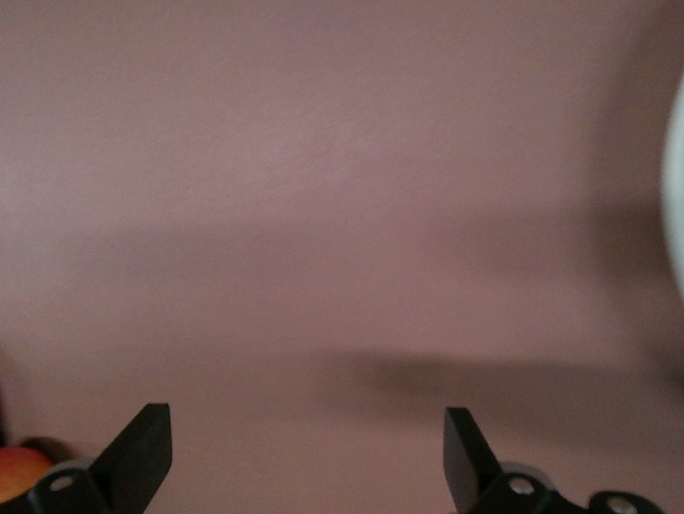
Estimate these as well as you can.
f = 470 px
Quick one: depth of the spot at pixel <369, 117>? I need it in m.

0.216 m or so.

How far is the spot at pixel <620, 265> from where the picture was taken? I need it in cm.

18.9 cm.

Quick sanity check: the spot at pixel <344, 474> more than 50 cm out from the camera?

No

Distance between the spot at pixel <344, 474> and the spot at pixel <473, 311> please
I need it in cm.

Roughly 11.5 cm in a straight line.

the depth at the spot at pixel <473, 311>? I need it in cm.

21.3 cm from the camera.

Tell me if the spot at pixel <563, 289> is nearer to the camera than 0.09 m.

No

